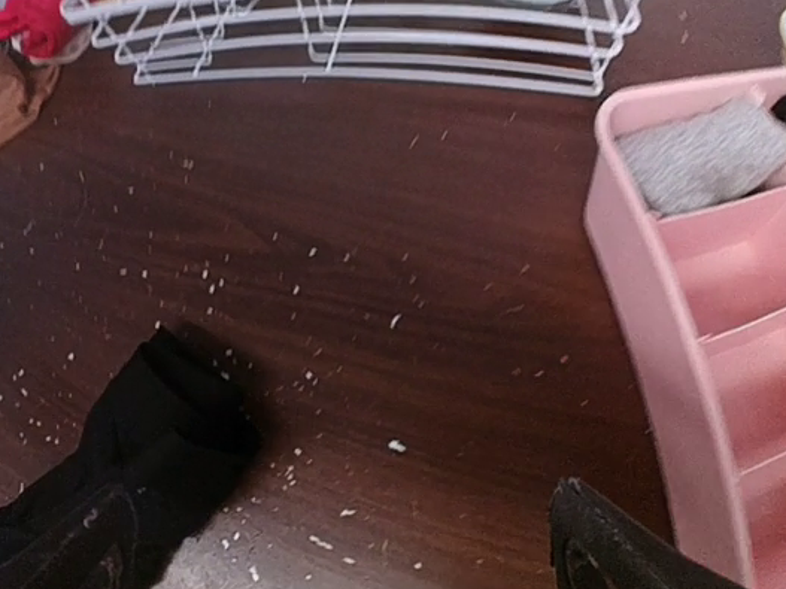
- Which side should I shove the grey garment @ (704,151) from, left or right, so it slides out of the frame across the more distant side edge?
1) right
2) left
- 1) right
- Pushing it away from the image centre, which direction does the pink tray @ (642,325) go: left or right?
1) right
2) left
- 1) right
